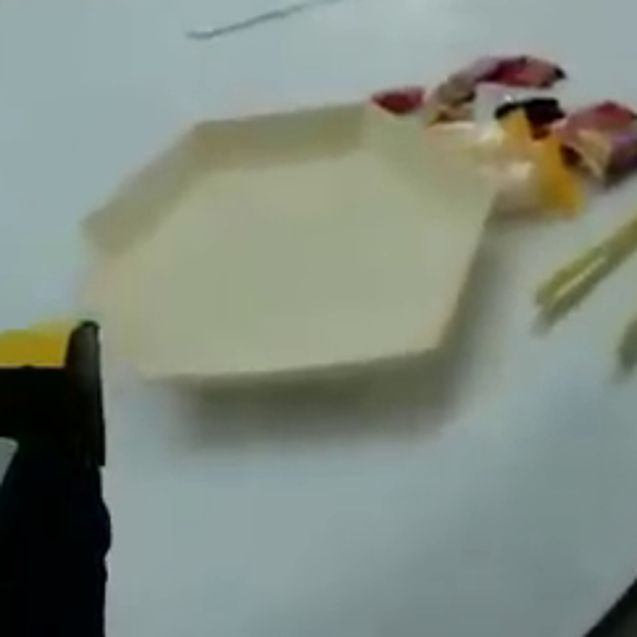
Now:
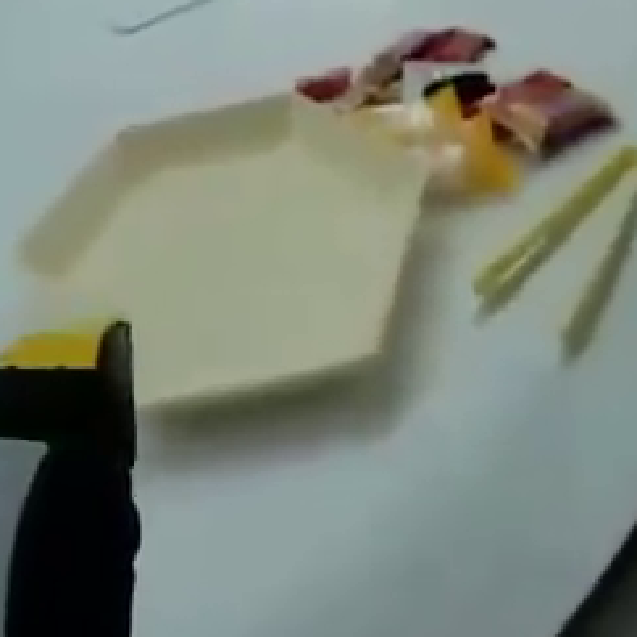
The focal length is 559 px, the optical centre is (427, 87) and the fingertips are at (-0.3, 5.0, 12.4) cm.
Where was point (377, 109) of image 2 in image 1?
[449, 125]
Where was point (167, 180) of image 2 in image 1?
[238, 177]
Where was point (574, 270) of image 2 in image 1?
[631, 291]
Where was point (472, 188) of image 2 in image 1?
[538, 205]
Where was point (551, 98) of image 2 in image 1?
[618, 127]
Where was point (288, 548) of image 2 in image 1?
[328, 534]
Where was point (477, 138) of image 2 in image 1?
[546, 158]
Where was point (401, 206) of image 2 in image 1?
[468, 217]
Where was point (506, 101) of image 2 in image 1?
[575, 127]
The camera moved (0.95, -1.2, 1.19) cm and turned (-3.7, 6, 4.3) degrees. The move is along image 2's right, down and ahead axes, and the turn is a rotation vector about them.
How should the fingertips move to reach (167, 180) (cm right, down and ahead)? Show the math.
In image 1: (238, 177)
Lens distortion: too large to triangulate
Depth by eye: about 31.3 cm
Right of the camera: about -16.0 cm
Down from the camera: about 5.7 cm
Offset = (right, down, depth) - fingertips = (-16.0, 5.7, 31.3) - (-0.3, 5.0, 12.4) = (-15.7, 0.7, 18.9) cm
Between the fingers? no
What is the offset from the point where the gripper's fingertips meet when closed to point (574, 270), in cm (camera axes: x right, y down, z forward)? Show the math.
In image 1: (631, 291)
Lens distortion: too large to triangulate
Depth by eye: about 25.7 cm
Right of the camera: about 7.2 cm
Down from the camera: about 9.0 cm
Offset = (right, down, depth) - fingertips = (7.2, 9.0, 25.7) - (-0.3, 5.0, 12.4) = (7.5, 4.0, 13.3) cm
Between the fingers? no
